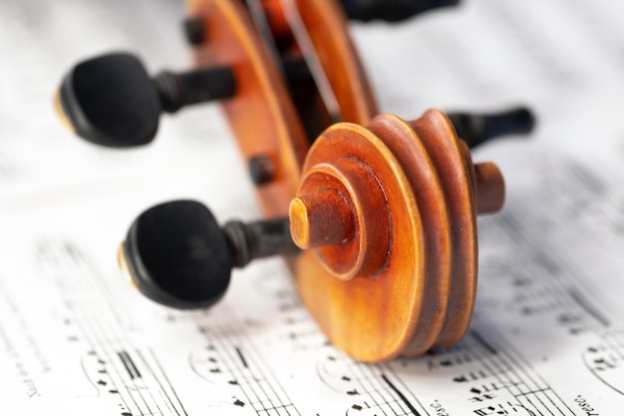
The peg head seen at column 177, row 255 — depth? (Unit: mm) 289 millimetres
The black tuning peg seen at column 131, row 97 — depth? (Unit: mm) 314 millimetres
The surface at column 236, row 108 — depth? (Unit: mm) 334 millimetres
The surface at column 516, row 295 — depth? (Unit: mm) 327 millimetres
